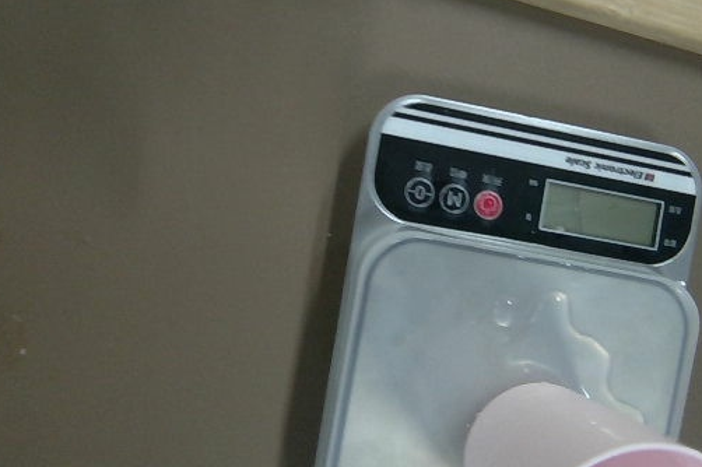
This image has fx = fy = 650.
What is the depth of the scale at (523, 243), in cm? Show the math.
Real size: about 14.6 cm
Edges: (342, 305), (692, 361)
Size in the image = sqrt((692 - 342)^2 + (361 - 305)^2) = 354 px
Depth = focal length * real size / size in the image = 650 * 14.6 / 354 = 26.8 cm
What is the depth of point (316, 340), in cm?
27.8
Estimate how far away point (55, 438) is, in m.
0.26
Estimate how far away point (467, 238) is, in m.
0.26
